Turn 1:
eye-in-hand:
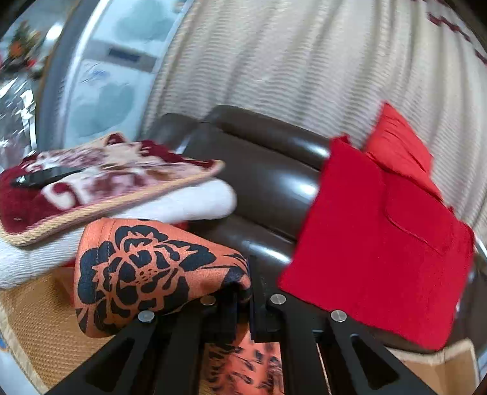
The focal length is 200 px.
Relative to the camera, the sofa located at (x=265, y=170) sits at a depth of 62.3 cm.
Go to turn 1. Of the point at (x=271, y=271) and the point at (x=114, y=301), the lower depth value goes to the point at (x=114, y=301).
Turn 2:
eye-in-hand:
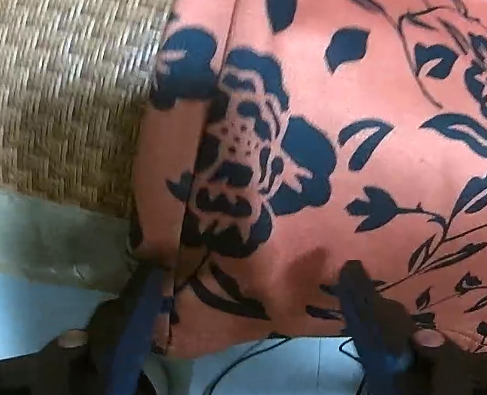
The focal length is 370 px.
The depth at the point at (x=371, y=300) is 9.5 cm.
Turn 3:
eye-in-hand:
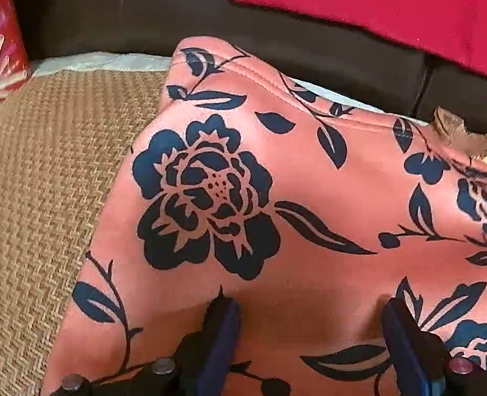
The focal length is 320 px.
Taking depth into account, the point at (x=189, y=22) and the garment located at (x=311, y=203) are 32.8 cm apart.
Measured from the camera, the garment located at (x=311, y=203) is 15.5 cm away.
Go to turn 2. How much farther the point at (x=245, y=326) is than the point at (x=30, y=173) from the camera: 6.0 cm.
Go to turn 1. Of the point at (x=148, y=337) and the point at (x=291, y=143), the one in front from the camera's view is the point at (x=148, y=337).
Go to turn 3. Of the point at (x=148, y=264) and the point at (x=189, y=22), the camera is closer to the point at (x=148, y=264).
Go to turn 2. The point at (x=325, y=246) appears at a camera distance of 21.1 cm.
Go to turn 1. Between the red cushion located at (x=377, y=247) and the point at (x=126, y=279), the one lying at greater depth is the red cushion located at (x=377, y=247).
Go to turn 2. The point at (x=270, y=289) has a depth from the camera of 21.6 cm.
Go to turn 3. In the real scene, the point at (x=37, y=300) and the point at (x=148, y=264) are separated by 9.9 cm, point to point.
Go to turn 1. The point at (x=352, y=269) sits 49.0 cm from the camera.
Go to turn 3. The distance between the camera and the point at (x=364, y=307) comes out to 12.4 cm.
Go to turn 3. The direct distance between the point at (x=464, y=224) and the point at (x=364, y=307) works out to 9.1 cm.
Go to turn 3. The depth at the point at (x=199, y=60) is 18.7 cm.
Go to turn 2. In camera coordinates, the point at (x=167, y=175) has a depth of 16.8 cm.
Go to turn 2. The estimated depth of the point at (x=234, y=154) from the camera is 17.3 cm.
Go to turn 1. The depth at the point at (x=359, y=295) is 46.2 cm.
